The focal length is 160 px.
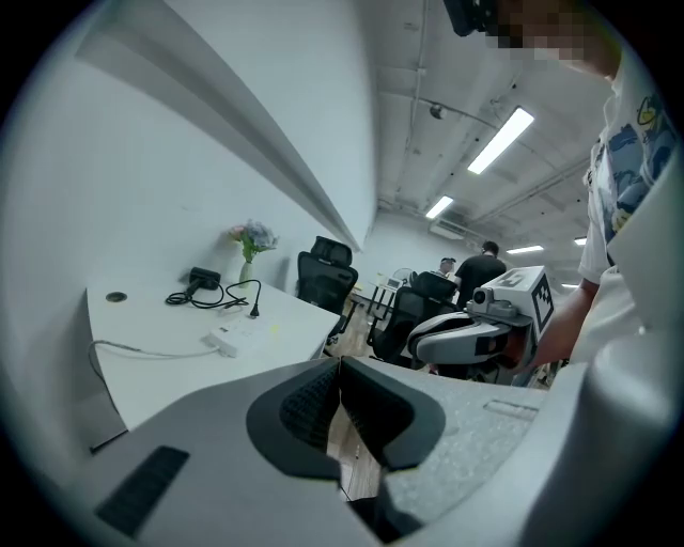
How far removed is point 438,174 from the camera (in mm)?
2913

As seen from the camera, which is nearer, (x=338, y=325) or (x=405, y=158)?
(x=338, y=325)

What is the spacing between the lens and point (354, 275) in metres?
1.214

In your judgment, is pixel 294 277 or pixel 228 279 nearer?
pixel 228 279

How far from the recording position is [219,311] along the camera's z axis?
1.474 ft

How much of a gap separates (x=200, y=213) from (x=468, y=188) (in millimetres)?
4518

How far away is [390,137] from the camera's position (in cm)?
224.5

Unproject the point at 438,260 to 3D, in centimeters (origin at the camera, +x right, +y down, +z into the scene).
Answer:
(317.5, -41.5, 479.2)

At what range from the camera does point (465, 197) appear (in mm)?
3214

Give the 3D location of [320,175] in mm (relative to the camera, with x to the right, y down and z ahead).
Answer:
(-150, -696, 1050)

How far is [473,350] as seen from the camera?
0.404ft

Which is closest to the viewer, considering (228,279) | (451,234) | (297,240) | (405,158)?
(228,279)

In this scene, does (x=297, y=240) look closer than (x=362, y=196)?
Yes

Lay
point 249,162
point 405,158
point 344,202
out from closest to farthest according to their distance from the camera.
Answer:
point 249,162 < point 344,202 < point 405,158

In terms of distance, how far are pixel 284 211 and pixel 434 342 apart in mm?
1174

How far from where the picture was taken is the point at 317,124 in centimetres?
78.3

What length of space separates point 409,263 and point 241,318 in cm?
515.0

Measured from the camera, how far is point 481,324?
143 mm

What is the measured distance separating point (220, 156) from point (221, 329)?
2.212 ft

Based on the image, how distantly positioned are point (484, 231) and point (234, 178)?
236.06 inches

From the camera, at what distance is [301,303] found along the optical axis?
0.816 meters

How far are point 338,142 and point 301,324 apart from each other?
4.578 feet

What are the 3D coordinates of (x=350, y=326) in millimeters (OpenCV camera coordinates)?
(155, 942, 2751)
